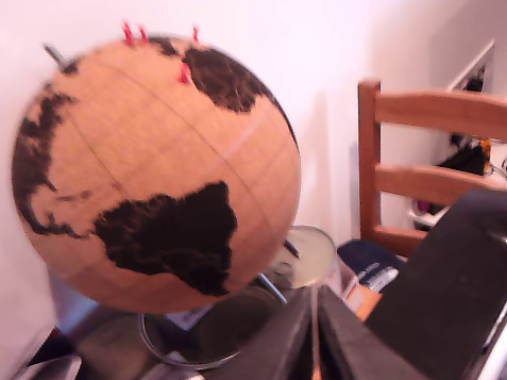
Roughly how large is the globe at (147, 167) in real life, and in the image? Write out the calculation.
Real size ≈ 21.4 cm
Edges: (54, 74), (256, 276)
Size in the image = √((256 - 54)² + (276 - 74)²) = 286 px
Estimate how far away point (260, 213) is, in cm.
35.7
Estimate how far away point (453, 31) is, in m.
1.113
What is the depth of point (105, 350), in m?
0.514
